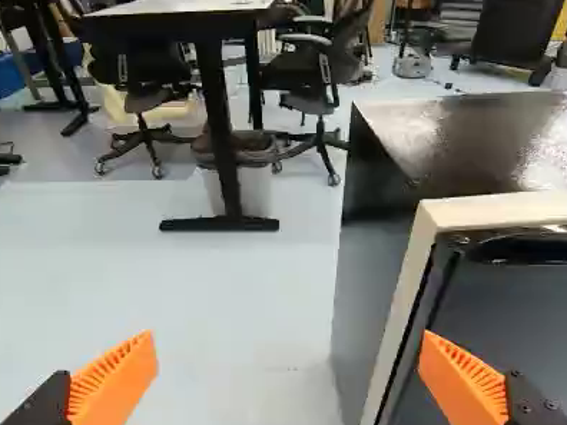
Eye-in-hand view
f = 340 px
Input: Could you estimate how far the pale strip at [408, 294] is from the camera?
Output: 40.1 centimetres.
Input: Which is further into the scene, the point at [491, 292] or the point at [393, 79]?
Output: The point at [393, 79].
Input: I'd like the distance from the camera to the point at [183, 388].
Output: 99.3 centimetres.
